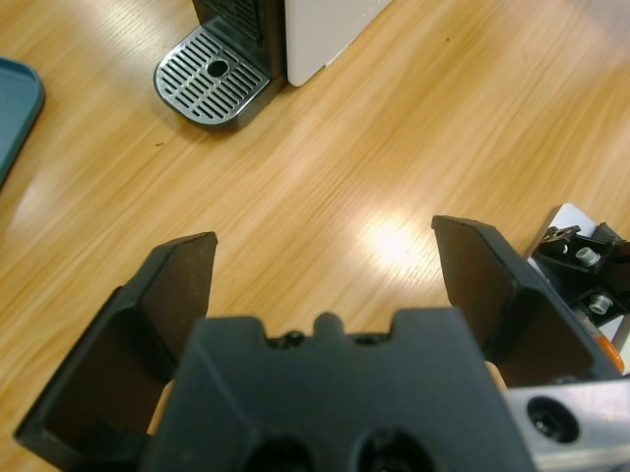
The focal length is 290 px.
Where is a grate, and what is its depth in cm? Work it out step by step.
Pixel: (204, 79)
Opposite edges: (169, 52), (242, 109)
Size in pixels = sqrt((242 - 169)^2 + (109 - 52)^2) = 93 px
Physical size: about 8.4 cm
Distance = focal length * physical size / size in pixels = 290 * 8.4 / 93 = 26.2 cm
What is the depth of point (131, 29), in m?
0.28
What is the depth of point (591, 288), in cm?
24.1
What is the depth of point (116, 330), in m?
0.07
